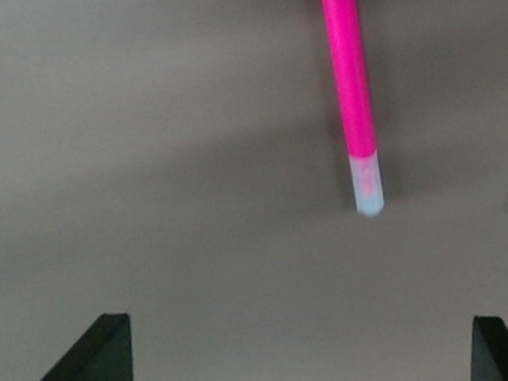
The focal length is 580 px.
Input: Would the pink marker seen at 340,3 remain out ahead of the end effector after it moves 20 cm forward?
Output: no
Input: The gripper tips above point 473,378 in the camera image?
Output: yes
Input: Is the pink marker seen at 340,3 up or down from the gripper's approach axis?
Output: up
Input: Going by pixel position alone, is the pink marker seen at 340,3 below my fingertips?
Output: no
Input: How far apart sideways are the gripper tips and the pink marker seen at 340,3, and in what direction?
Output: right 1 cm
